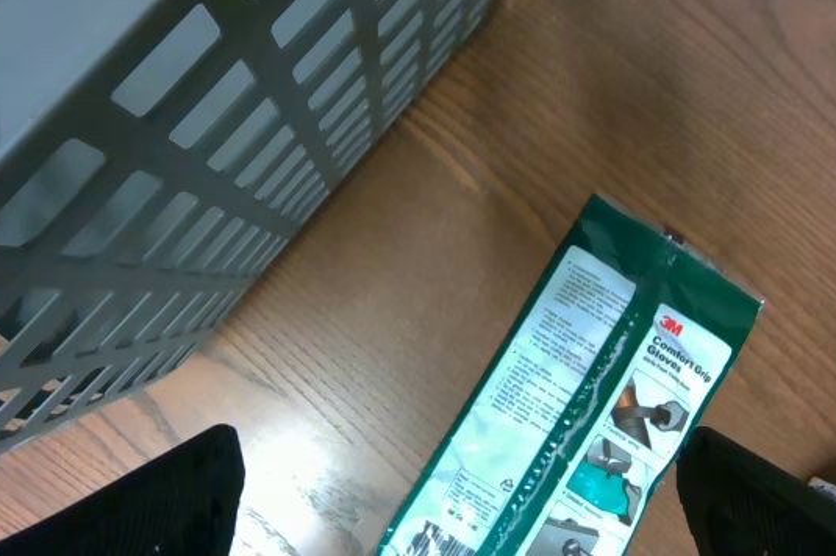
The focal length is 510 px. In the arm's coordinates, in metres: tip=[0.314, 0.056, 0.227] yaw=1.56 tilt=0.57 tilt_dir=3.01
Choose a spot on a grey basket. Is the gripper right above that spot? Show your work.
Grey basket: pixel (135, 210)
Going straight down, the gripper lands at: (425, 368)
Gap right in the image ≈ -0.079 m
Gap up in the image ≈ 0.053 m
Image right, in the arm's axes = (cos(yaw), sin(yaw)) = (cos(1.56), sin(1.56)) = (0.011, 1.000)
Image up, in the arm's axes = (-sin(yaw), cos(yaw)) = (-1.000, 0.011)
Move = gap right · image right + gap up · image up = -0.079 · (0.011, 1.000) + 0.053 · (-1.000, 0.011) = (-0.054, -0.078) m
Goal = tip + move = (0.314, 0.056) + (-0.054, -0.078) = (0.260, -0.022) m
Length of the move = √((-0.054)² + (-0.078)²) = 0.095 m
Lined up (within 0.02 m)? 0.095 ≥ 0.02, so no
